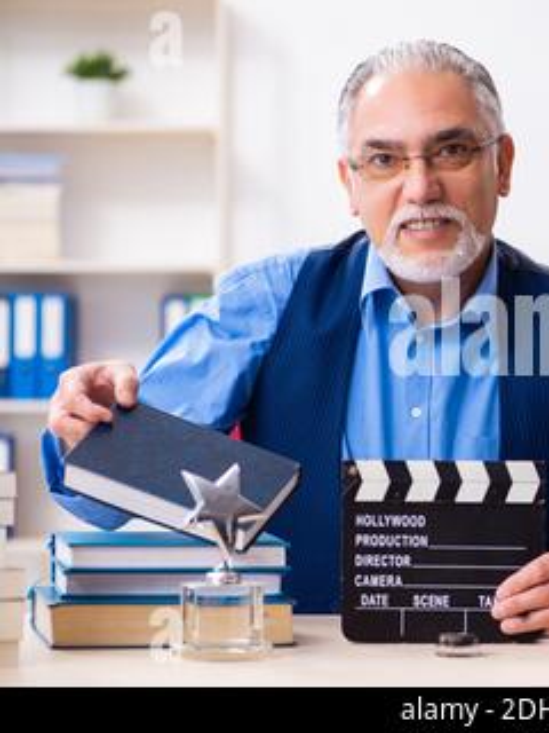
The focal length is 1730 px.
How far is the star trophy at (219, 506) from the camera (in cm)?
171.1
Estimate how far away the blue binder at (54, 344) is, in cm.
444.1
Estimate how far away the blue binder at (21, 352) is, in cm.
441.0
